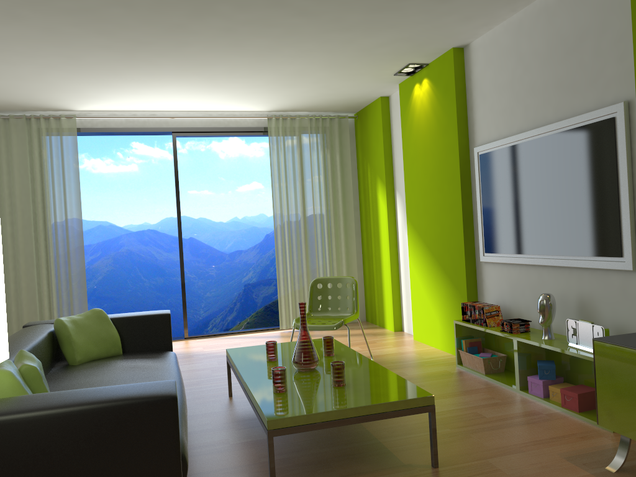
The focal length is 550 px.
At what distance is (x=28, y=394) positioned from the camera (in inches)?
81.3

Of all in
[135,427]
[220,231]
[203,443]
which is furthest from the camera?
[220,231]

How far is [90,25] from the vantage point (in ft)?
12.2

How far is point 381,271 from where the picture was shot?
641 cm

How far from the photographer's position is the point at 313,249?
6.71m

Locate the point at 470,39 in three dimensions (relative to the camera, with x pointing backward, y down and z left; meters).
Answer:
(-4.43, -1.60, -1.23)

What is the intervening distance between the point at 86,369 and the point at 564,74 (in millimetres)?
3543

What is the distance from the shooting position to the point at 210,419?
3526 millimetres

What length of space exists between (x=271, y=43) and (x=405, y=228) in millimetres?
2560

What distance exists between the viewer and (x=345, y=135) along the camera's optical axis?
22.4ft

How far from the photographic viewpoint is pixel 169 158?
12.4 meters

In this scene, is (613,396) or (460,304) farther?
(460,304)

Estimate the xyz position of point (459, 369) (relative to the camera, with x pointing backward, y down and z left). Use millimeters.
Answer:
(-4383, 1045, -1129)

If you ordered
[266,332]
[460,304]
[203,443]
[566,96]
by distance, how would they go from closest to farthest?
[203,443]
[566,96]
[460,304]
[266,332]

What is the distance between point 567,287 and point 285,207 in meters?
3.69

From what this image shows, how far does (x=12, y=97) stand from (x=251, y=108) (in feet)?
7.91

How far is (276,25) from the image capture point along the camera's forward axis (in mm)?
3888

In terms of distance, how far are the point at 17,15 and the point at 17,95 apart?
2052 millimetres

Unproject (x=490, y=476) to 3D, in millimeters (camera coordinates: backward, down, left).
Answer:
(-2506, 1081, -784)

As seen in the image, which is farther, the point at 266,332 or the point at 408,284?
the point at 266,332

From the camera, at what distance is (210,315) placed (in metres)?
12.6

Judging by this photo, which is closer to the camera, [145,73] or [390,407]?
[390,407]

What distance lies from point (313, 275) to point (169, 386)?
4.74 m
